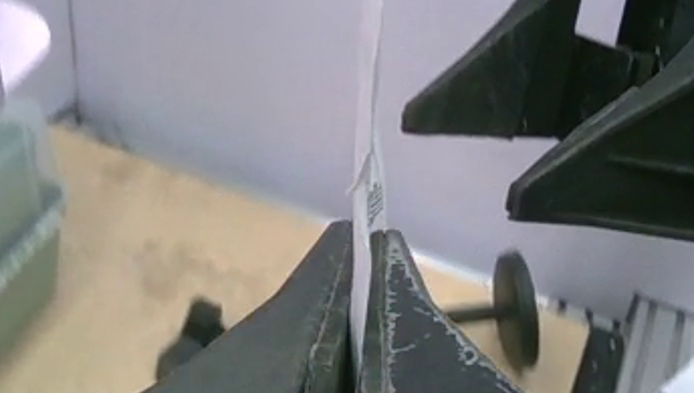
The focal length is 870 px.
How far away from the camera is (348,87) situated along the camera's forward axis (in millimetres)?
937

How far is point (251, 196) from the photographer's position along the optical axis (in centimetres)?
101.4

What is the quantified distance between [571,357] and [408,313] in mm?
803

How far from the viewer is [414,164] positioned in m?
0.954

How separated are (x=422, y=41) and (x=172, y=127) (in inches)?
14.71

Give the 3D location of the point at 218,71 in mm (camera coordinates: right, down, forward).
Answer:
(-146, -145, 1006)

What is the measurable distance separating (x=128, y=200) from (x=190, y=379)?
928 millimetres

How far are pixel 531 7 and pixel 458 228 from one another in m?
0.619

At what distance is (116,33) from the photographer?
3.439 ft

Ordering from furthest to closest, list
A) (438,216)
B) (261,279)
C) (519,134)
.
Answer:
(438,216) > (261,279) > (519,134)

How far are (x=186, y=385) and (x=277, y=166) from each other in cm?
96.2

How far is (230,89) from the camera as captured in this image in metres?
1.013

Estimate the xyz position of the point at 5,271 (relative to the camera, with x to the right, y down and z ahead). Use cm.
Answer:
(-27.6, 5.8, 73.6)

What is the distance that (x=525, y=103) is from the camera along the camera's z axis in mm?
374

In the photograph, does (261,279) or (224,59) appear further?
(224,59)

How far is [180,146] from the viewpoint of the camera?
43.27 inches

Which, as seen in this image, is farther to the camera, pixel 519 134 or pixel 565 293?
pixel 565 293

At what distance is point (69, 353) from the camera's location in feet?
2.661

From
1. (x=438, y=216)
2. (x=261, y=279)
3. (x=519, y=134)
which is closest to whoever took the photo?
(x=519, y=134)

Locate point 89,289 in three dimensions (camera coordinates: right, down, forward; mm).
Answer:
(-247, 87, 875)

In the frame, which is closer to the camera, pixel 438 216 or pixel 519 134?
pixel 519 134

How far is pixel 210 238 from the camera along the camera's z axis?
0.948 meters

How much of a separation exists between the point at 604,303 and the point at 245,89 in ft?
1.527
